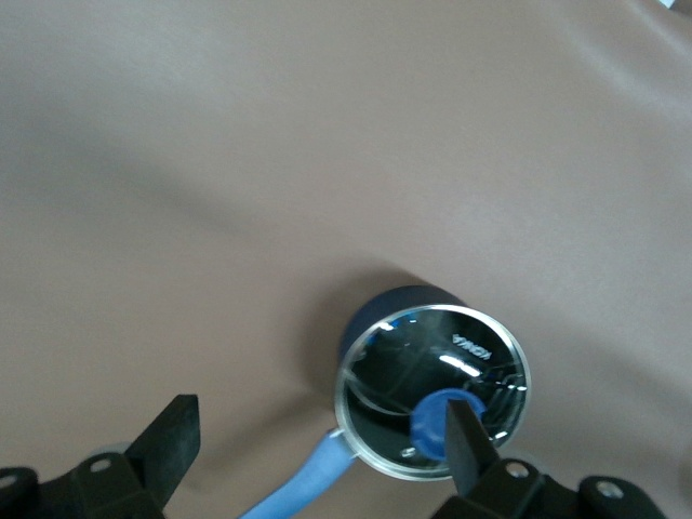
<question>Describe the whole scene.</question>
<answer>A small dark blue pot with a glass lid and a blue knob rests on a smooth, plain beige surface. Its light blue handle points toward the bottom of the picture, and lights reflect in the glass. Two black gripper fingers reach in from the bottom, the right one overlapping the lid.</answer>
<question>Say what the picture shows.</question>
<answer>A dark blue pot with a lighter blue handle and a glass lid sits on a plain beige surface, with black gripper fingers at the bottom of the view.</answer>
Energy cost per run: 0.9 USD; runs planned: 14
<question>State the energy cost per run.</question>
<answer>The energy cost per run is 0.9 USD.</answer>
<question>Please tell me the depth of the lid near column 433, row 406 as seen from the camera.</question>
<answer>The lid near column 433, row 406 sits about 31.9 cm away.</answer>
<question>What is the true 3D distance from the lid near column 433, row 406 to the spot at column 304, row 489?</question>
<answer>approx 14.9 cm</answer>
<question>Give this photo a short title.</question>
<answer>Blue pot with glass lid</answer>
